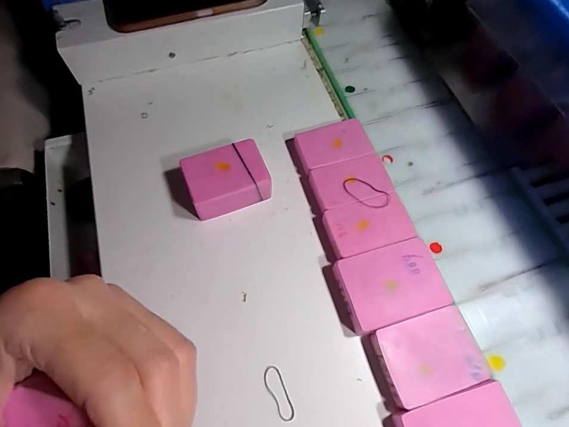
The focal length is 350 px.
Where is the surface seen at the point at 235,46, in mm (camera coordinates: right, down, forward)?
(-56, -190, 398)

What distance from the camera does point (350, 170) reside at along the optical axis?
0.319 metres

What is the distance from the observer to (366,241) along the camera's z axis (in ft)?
0.950

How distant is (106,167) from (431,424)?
33.5 cm

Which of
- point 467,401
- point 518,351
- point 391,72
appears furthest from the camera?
point 391,72

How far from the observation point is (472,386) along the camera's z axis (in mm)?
244

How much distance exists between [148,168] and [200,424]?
0.222 m

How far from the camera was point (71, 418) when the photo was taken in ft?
0.390

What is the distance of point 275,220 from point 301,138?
3.35 inches

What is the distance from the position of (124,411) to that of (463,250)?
285mm

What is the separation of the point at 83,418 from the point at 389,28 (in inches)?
18.20

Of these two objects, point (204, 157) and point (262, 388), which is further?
point (204, 157)

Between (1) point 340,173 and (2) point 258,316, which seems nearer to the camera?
(2) point 258,316

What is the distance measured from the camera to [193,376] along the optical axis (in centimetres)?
14.8

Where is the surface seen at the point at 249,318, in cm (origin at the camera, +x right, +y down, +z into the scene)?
(-2.8, 8.4, 27.8)

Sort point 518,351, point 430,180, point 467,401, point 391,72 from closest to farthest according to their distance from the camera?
point 467,401, point 518,351, point 430,180, point 391,72

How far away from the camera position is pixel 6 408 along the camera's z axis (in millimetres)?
117

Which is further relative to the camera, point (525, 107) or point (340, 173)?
point (525, 107)

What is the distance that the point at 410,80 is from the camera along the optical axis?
1.273ft

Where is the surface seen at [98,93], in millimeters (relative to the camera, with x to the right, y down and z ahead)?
(-199, -128, 373)

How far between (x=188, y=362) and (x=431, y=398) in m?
0.184

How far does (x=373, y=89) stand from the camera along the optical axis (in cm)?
37.7

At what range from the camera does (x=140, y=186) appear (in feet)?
1.060
